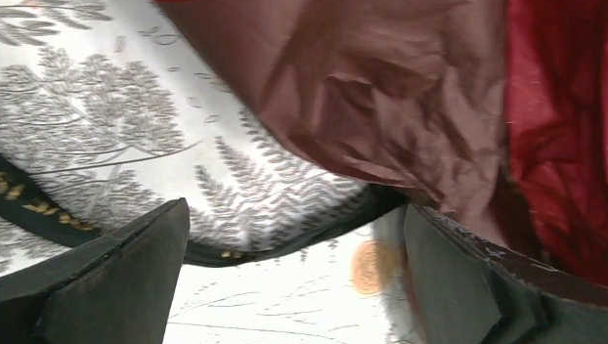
Quick check: how far is the spot at pixel (108, 302) from the spot at pixel (293, 341), in inches? ~7.4 inches
Estimate the distance that separates the spot at pixel (54, 35) and the spot at pixel (267, 277). (in inches) ~6.3 inches
How far does the camera sit from the spot at pixel (267, 277), in inches? ~9.5 inches
Say the depth of the spot at pixel (54, 35). (in inches) ~6.8 inches
What's the range from the camera to the spot at pixel (108, 302), in inches? ~3.5 inches
How far off is the spot at pixel (288, 134) from whoever took this picture, in inches? ~7.3 inches
